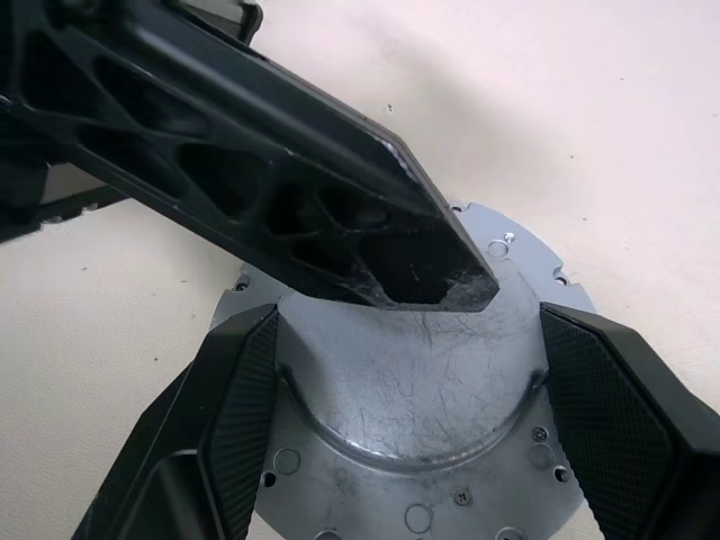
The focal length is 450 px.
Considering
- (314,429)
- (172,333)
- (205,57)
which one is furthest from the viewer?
(172,333)

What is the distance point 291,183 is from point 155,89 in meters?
0.022

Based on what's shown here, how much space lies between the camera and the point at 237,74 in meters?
0.059

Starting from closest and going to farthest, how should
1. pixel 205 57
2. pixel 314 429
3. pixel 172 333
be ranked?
pixel 205 57 < pixel 314 429 < pixel 172 333

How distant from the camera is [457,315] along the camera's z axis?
0.313ft

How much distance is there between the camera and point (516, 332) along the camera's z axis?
94mm

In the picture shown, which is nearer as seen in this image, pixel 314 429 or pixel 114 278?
pixel 314 429

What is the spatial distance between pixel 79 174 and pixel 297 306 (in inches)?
1.90

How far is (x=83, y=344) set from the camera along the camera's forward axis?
0.440ft

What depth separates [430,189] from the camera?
0.218ft

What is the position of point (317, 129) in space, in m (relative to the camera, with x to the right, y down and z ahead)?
(-0.005, -0.019, 0.060)

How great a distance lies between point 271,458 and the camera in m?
0.084

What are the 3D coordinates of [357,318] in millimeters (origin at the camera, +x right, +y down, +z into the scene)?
(1, 10, 95)

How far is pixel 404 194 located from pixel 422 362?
41mm

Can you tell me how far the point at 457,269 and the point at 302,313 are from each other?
0.038 meters

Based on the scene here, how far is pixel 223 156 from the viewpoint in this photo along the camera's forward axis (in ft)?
0.209

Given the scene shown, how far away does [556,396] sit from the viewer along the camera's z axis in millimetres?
86

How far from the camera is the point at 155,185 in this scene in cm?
6.6

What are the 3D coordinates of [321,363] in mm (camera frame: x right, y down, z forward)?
(-7, 19, 91)

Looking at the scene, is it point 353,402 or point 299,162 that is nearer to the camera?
point 299,162

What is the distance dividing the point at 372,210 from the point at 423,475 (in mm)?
50

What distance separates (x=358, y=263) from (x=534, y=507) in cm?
5.7
